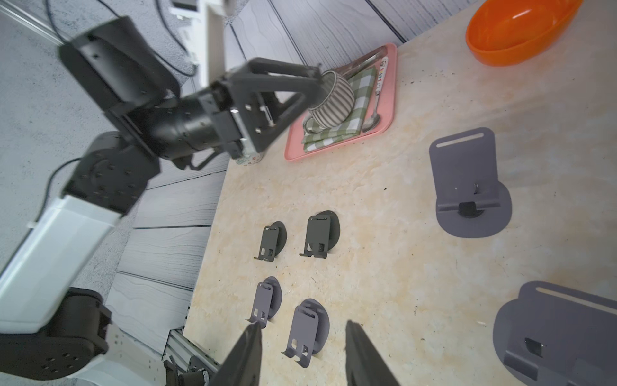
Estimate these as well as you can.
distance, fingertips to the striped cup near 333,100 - 0.429 metres.
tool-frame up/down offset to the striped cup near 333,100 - 0.069 metres up.
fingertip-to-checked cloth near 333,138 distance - 0.450 metres.
